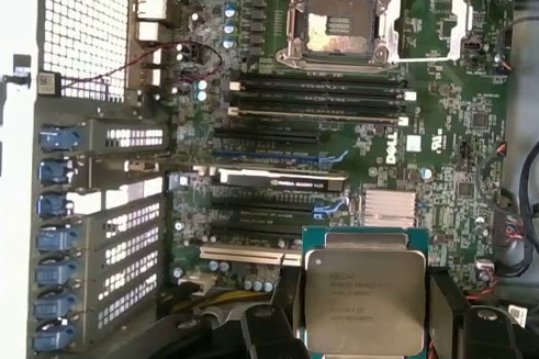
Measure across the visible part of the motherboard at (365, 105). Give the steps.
True span ≈ 28.9 cm
Endpoints: (166, 101), (506, 109)
Span in pixels = √((506 − 166)² + (109 − 101)²) = 340 px
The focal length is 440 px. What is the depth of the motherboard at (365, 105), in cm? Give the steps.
Distance = focal length × true span / span in pixels = 440 × 28.9 / 340 = 37.4 cm
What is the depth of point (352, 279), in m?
0.156
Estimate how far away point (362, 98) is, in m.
0.366
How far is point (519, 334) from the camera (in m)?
0.111
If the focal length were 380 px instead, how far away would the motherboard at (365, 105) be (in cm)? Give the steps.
Distance = focal length × true span / span in pixels = 380 × 28.9 / 340 = 32.3 cm
